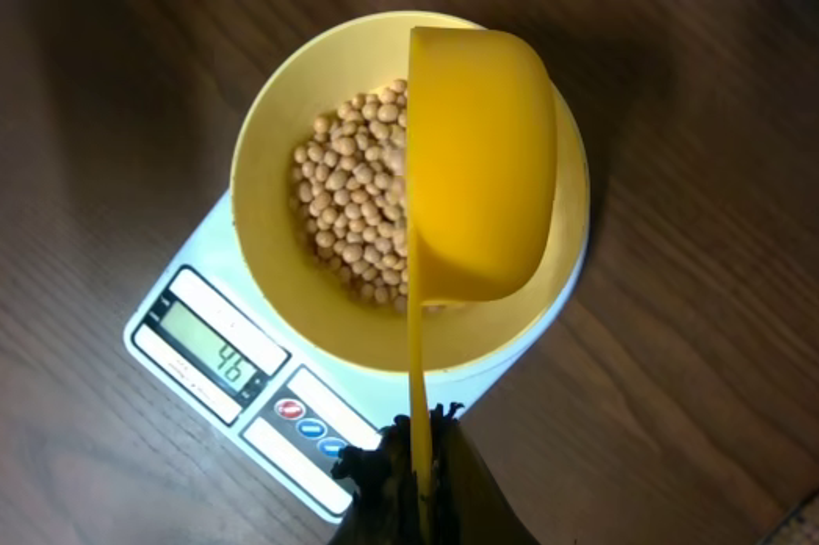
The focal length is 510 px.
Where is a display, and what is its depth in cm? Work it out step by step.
Location: (205, 345)
Opposite edges: (168, 312), (247, 381)
Span in the image = sqrt((247 - 168)**2 + (381 - 312)**2) = 105 px
Physical span ~ 5.1 cm
Depth = focal length * physical span / span in the image = 510 * 5.1 / 105 = 24.8 cm
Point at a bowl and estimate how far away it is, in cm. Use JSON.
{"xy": [353, 60], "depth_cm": 17.5}
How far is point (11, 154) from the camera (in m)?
0.26
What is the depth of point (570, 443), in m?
0.26
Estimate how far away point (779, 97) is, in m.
0.23
